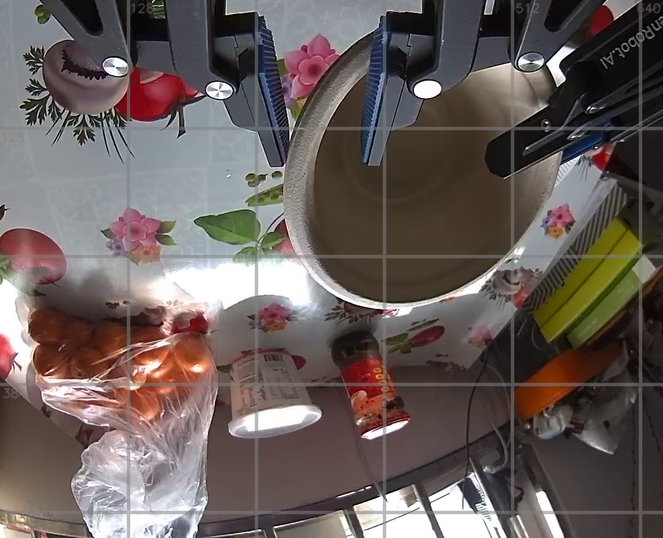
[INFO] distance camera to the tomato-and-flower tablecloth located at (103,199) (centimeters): 19.8
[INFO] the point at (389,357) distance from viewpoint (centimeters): 58.5
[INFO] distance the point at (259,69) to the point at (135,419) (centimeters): 34.6
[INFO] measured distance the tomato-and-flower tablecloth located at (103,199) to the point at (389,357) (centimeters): 50.6
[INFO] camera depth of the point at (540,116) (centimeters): 10.9
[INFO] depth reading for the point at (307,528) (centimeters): 48.3
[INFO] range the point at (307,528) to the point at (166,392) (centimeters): 38.7
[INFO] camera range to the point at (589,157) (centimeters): 33.3
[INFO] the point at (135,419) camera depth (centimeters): 28.5
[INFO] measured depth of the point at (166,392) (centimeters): 32.4
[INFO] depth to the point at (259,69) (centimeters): 7.0
